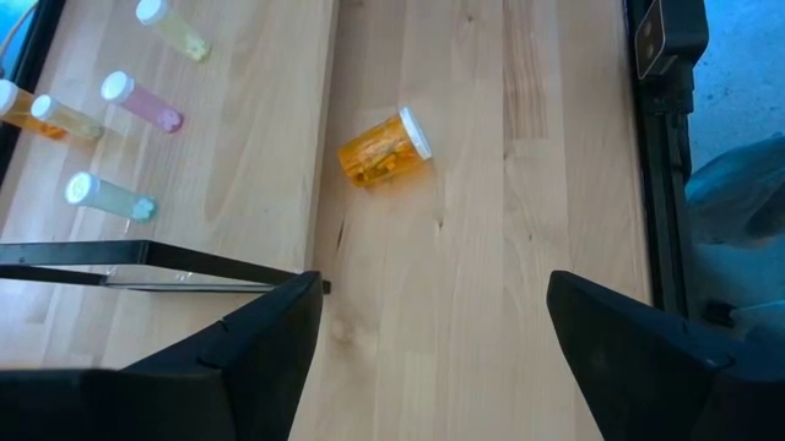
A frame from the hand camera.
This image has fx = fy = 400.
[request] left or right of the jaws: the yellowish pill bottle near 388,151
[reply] Left.
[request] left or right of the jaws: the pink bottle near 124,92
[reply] Left.
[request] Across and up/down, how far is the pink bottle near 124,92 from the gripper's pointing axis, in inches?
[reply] Left 9.2 in, then up 1.9 in.
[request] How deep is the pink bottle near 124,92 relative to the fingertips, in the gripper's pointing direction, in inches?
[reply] Approximately 9.6 in.
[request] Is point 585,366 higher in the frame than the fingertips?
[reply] No.
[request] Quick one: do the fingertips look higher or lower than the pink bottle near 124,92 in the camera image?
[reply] Lower.
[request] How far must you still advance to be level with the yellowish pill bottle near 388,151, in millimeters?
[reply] Approximately 218 mm.
